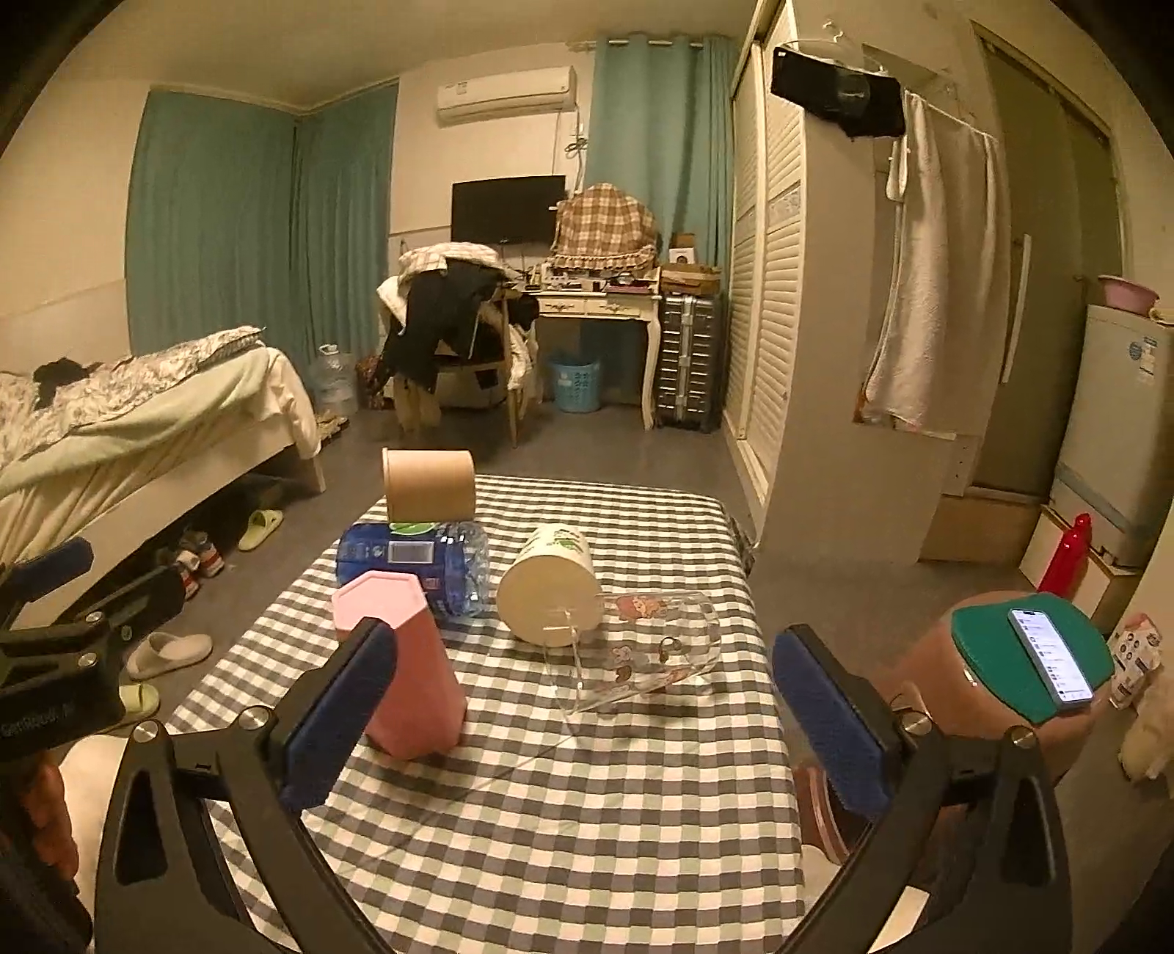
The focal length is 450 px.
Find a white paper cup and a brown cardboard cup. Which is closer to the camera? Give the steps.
White paper cup: at (551, 595), depth ≈ 29.0 cm
Brown cardboard cup: at (430, 485), depth ≈ 40.5 cm
Compare the depths: 29.0 < 40.5
Answer: white paper cup
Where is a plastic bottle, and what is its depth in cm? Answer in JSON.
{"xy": [415, 562], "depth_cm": 29.8}
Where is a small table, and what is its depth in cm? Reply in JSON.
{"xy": [588, 845], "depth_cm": 17.1}
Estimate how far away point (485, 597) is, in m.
0.327
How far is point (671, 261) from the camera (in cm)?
233.0
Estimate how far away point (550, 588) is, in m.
0.289
